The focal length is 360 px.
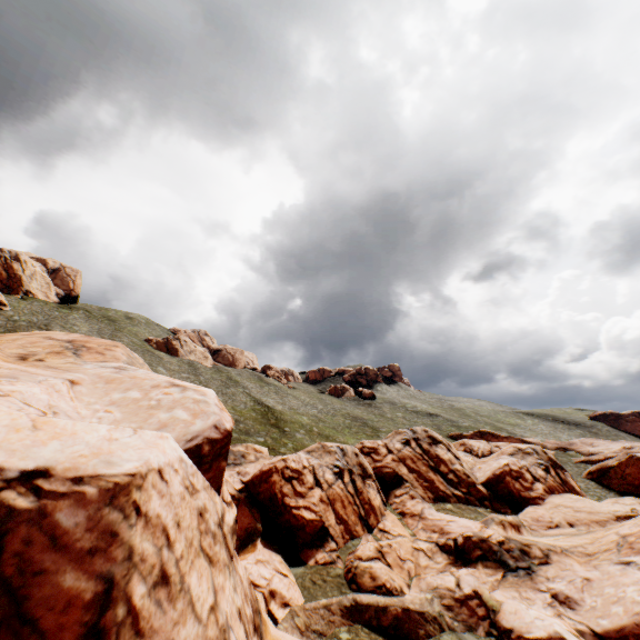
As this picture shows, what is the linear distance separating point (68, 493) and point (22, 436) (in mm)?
1877

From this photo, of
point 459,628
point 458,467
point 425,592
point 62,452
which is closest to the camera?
point 62,452

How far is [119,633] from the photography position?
6.38m

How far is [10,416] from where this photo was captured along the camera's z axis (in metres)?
7.90

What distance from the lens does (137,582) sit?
6895 millimetres

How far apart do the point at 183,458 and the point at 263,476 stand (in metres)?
23.7

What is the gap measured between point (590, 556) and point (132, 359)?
121ft

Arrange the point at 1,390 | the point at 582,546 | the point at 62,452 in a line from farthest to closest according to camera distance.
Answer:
the point at 582,546 → the point at 1,390 → the point at 62,452

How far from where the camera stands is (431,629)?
23113 millimetres

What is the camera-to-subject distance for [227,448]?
15214 mm

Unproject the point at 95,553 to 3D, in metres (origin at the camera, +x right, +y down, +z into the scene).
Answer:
(-4.22, 4.38, 6.68)

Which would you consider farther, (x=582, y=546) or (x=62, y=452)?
(x=582, y=546)

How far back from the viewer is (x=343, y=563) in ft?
94.8

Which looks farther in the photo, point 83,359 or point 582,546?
point 582,546

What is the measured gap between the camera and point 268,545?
2888cm

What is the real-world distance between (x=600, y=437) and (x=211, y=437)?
316 feet

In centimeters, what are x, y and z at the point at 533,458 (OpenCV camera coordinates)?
(2887, 1869, 4931)

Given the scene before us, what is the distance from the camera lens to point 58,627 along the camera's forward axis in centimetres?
603

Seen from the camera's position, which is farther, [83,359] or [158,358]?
[158,358]

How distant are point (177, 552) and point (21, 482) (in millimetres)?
3497

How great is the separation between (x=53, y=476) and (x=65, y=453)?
665 millimetres

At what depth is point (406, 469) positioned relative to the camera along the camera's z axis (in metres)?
44.5

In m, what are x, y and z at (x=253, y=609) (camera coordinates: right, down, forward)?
(-2.42, 10.52, 13.18)
